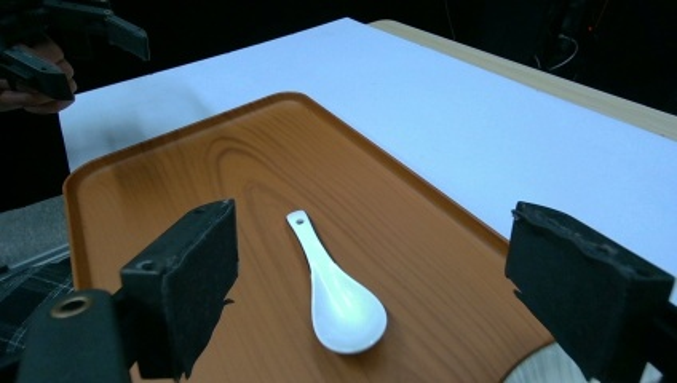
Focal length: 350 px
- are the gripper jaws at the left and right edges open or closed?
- open, spread apart
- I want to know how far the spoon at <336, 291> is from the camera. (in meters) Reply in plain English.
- 0.224 m.
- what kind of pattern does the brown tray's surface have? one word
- woodgrain
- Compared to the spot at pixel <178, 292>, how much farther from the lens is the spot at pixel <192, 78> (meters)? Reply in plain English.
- Close to 0.454 m.
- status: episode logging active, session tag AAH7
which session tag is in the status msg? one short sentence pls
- The session tag is AAH7.
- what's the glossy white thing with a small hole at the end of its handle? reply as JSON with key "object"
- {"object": "spoon"}
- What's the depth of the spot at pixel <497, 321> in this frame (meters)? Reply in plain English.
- It's about 0.215 m away.
